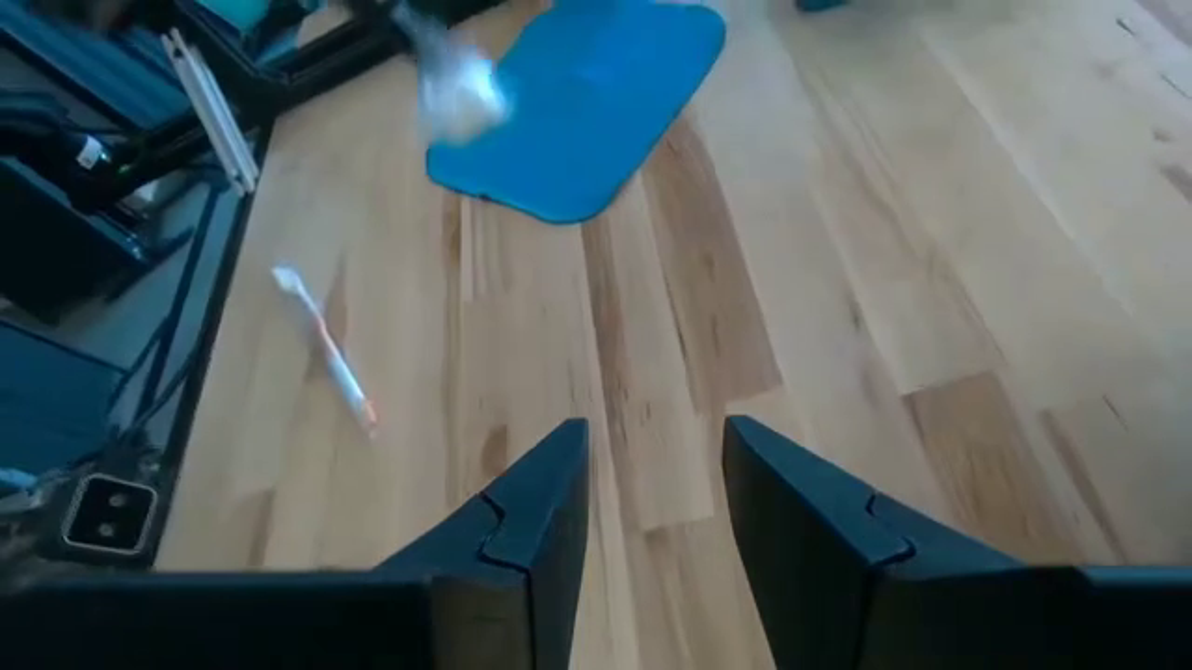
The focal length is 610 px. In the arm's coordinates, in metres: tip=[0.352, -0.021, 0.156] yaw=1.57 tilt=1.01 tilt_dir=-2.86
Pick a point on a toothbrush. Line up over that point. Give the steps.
Toothbrush: at (287, 278)
Spot straight below the gripper: (807, 595)
Gap right in the picture: about -0.341 m
Gap up in the picture: about 0.249 m
Picture right, in the arm's axes = (cos(yaw), sin(yaw)) = (cos(1.57), sin(1.57)) = (0.001, 1.000)
Picture up, in the arm's axes = (-sin(yaw), cos(yaw)) = (-1.000, 0.001)
Move = gap right * picture right + gap up * picture up = -0.341 * (0.001, 1.000) + 0.249 * (-1.000, 0.001) = (-0.249, -0.341) m
Goal = tip + move = (0.352, -0.021) + (-0.249, -0.341) = (0.103, -0.362) m
Distance to move = sqrt((-0.249)^2 + (-0.341)^2) = 0.422 m
Lined up before moving (within 0.02 m)? 0.422 >= 0.02, so no
